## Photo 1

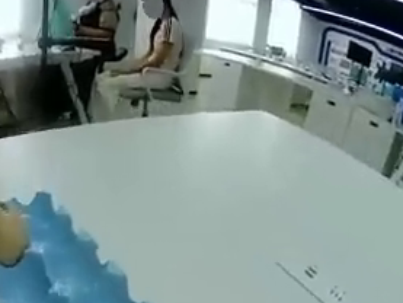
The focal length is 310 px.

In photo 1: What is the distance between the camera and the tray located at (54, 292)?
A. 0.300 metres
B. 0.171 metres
B.

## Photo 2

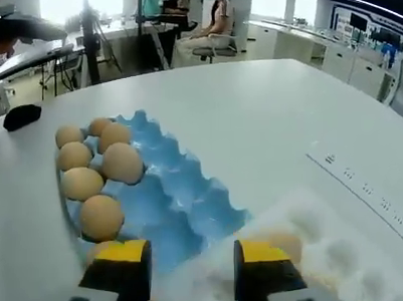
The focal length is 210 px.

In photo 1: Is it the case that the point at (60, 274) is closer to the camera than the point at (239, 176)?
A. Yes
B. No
A.

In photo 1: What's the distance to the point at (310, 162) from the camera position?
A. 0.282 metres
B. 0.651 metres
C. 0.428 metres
B.

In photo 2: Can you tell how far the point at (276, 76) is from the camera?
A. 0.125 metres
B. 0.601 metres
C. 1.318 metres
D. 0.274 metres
B.

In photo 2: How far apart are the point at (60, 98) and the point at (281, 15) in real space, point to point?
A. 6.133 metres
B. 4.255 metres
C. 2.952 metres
A.

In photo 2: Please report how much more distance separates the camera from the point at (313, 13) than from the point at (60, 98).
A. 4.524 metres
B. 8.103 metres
A.

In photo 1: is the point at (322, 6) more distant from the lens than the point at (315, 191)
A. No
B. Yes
B.

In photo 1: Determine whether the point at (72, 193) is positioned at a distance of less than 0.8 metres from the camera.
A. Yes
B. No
A.

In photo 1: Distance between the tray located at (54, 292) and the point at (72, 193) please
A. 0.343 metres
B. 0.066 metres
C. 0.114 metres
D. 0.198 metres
D.

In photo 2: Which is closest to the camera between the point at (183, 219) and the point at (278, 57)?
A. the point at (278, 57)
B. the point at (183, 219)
B.

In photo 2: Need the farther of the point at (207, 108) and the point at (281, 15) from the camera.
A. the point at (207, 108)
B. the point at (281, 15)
B.

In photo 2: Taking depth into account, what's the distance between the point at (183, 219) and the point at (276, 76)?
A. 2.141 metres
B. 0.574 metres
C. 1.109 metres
B.

